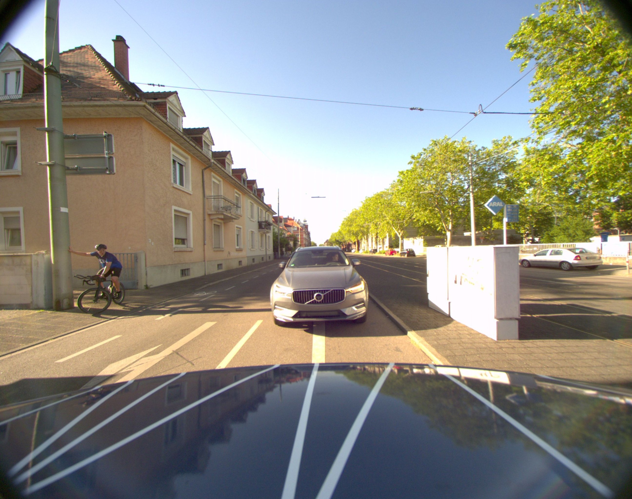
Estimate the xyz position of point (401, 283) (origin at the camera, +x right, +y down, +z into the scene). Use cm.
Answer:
(363, 136, 960)

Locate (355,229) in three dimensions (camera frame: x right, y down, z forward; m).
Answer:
(12.10, -6.98, 70.21)

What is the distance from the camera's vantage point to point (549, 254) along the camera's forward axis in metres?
14.8

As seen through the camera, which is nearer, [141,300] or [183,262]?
[141,300]

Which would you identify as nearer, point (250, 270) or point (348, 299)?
point (348, 299)

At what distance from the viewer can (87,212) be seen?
922 centimetres

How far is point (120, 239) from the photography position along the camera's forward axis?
923 cm

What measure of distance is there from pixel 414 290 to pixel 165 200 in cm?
1171

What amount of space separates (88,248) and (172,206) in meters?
3.65

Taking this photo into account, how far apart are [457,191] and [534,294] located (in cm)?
3016

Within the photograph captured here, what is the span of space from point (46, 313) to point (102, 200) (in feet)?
17.3

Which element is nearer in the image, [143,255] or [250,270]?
[143,255]

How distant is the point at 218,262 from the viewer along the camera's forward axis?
15.8 meters

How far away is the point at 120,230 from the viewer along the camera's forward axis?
30.3 ft

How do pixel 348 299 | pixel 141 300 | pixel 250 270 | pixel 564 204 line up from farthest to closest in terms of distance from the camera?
pixel 564 204, pixel 250 270, pixel 141 300, pixel 348 299

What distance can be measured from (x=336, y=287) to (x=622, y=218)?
57329mm

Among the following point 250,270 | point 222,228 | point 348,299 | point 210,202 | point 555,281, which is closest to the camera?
point 348,299

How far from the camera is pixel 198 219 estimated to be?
13.4 m

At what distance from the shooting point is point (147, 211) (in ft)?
30.9

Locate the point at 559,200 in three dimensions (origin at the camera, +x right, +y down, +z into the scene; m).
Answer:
(47.85, -10.17, 43.74)

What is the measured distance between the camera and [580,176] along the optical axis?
14.0 metres

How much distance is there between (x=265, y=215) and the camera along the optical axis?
98.5 feet

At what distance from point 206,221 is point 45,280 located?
29.4ft
